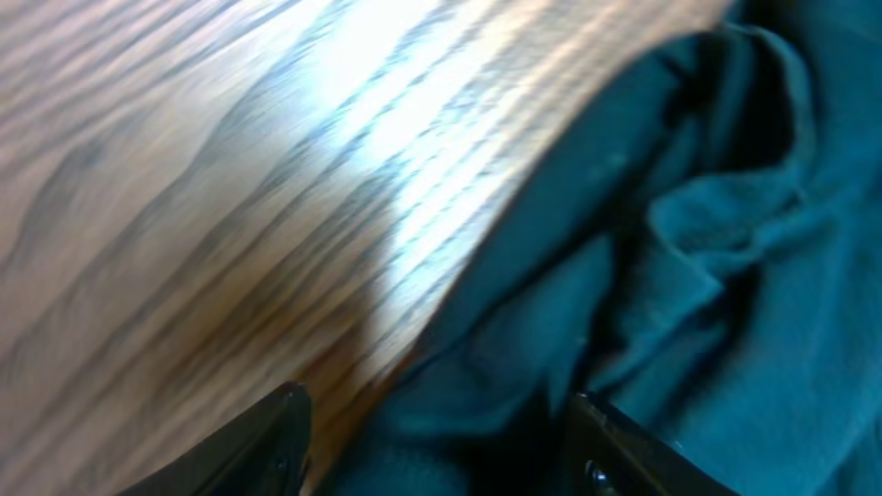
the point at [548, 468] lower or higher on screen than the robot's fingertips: Lower.
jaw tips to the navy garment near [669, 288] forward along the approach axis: 1.4 in.
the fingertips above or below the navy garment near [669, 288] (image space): Below.
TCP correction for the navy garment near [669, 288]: Right 2.5 in; up 0.3 in.
